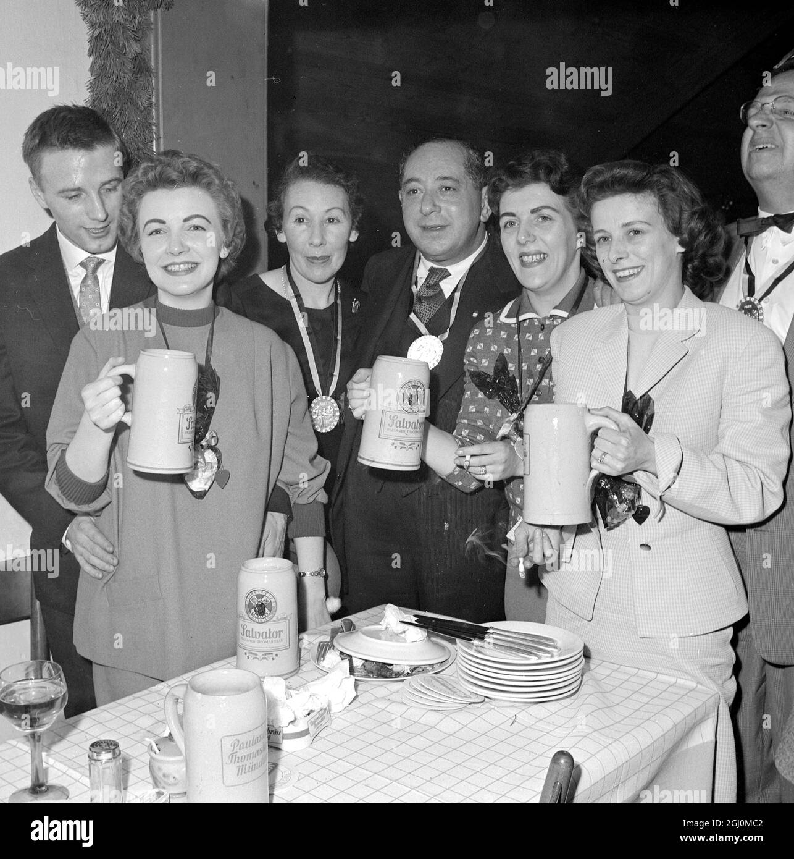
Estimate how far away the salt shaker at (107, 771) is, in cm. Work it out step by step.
Edge pixels: (105, 739), (107, 802)
Actual span ~ 8.4 cm
Apparent span = sqrt((107 - 105)**2 + (802 - 739)**2) = 63 px
Focal length ~ 870 px
Distance from the camera = focal length * actual span / apparent span = 870 * 8.4 / 63 = 116.0 cm
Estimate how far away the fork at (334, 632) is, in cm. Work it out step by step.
Edge pixels: (315, 658), (352, 621)
Actual span ~ 10.5 cm
Apparent span = sqrt((352 - 315)**2 + (658 - 621)**2) = 52 px
Distance from the camera = focal length * actual span / apparent span = 870 * 10.5 / 52 = 175.7 cm
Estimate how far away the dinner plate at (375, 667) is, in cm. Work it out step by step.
Edge pixels: (314, 658), (453, 662)
Actual span ~ 26.0 cm
Apparent span = sqrt((453 - 314)**2 + (662 - 658)**2) = 139 px
Distance from the camera = focal length * actual span / apparent span = 870 * 26.0 / 139 = 162.7 cm
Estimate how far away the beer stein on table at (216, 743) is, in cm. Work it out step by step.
Edge pixels: (218, 668), (218, 803)
Actual span ~ 16.7 cm
Apparent span = 803 - 668 = 135 px
Distance from the camera = focal length * actual span / apparent span = 870 * 16.7 / 135 = 107.6 cm
